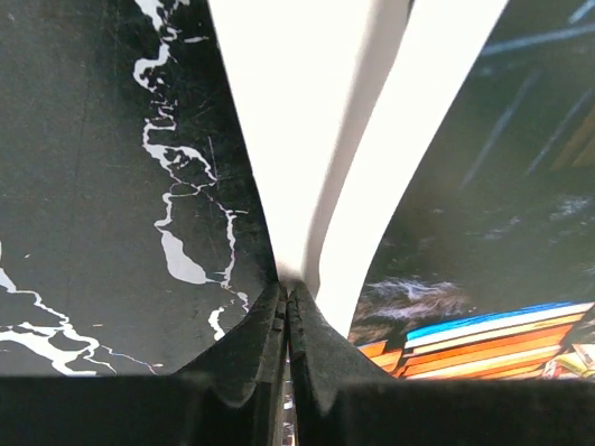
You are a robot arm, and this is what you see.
Between pixel (130, 217) and pixel (474, 328), which is at greater depth? Tell me briefly.
That would be pixel (474, 328).
Work out how far pixel (446, 163) is from the camera's viewpoint. (Unit: centimeters) Tell me briefly.
I'd estimate 11.7cm.
Less than 20cm from the camera: is that where pixel (168, 108) is?
Yes.
How far does pixel (303, 44) lie from the point of view of this shot, in centimeters? Tell me briefly.
Somewhere near 8.5cm.
